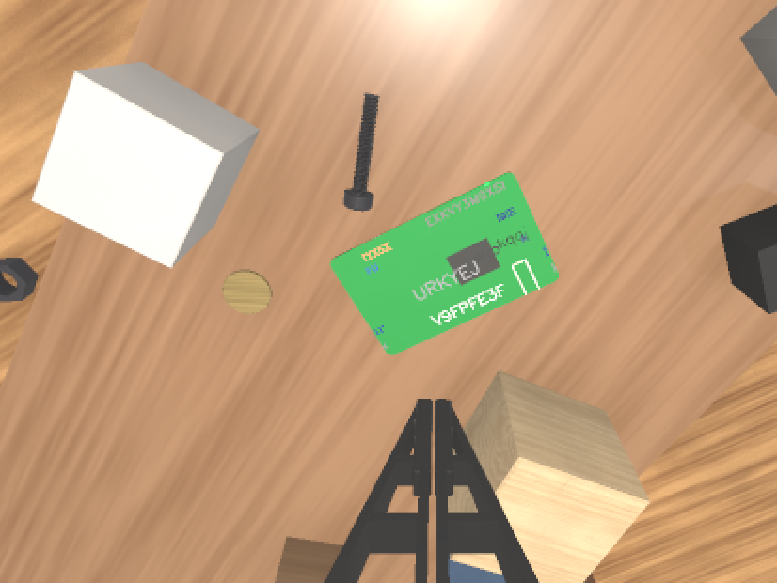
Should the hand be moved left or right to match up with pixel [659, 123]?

right

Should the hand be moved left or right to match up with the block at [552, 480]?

right

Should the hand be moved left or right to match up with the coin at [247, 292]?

left

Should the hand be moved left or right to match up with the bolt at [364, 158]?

left

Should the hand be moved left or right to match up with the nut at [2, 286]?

left

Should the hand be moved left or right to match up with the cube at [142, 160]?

left

